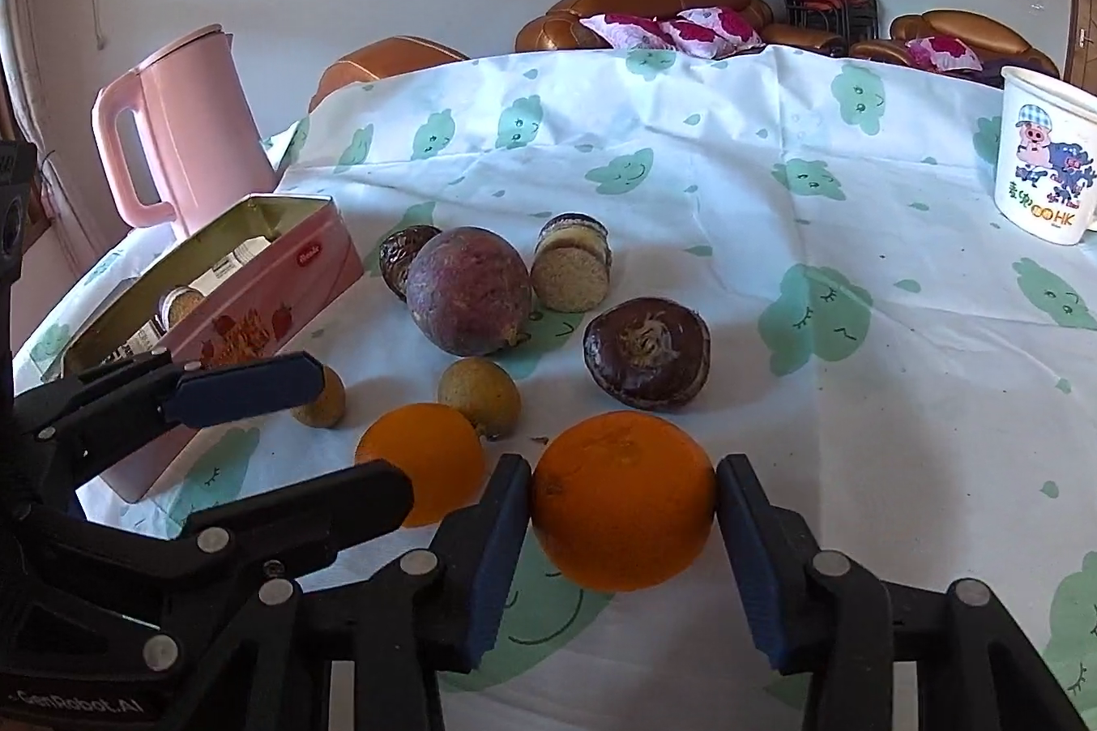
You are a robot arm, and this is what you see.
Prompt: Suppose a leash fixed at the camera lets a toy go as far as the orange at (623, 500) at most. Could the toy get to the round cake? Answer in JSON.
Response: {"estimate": "no"}

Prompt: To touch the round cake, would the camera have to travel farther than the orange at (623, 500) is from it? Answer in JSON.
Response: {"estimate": "yes"}

